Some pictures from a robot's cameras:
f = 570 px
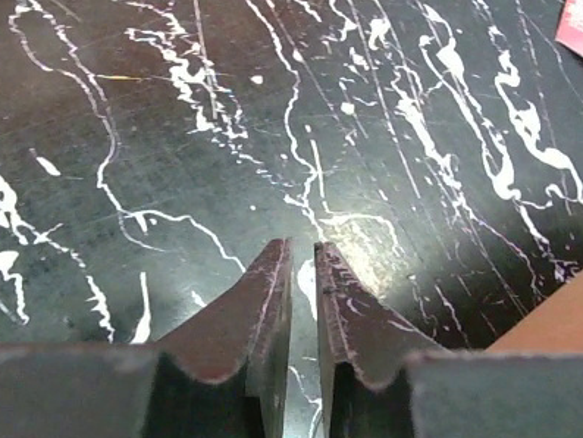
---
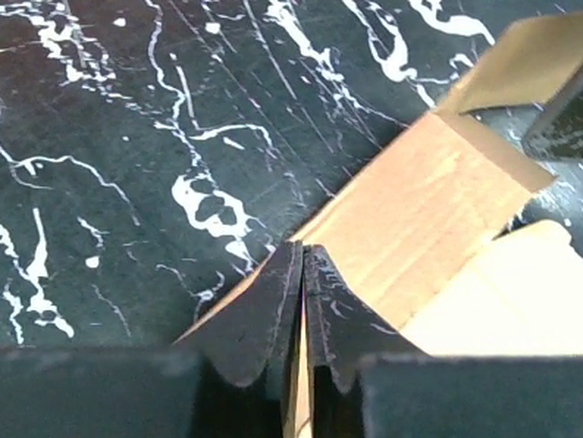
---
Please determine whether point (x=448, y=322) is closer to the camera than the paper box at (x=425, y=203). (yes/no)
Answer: no
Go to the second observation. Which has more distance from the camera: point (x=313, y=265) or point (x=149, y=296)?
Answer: point (x=149, y=296)
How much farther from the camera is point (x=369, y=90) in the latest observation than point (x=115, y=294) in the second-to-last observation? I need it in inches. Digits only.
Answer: 3.1
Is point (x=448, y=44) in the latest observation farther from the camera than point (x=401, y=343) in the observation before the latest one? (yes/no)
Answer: yes
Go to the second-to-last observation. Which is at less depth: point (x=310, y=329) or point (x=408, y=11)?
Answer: point (x=310, y=329)
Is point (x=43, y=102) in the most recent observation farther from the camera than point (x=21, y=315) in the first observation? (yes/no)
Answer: yes
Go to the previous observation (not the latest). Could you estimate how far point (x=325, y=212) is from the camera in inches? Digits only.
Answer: 10.6
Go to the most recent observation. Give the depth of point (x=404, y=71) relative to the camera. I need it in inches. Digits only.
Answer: 12.1
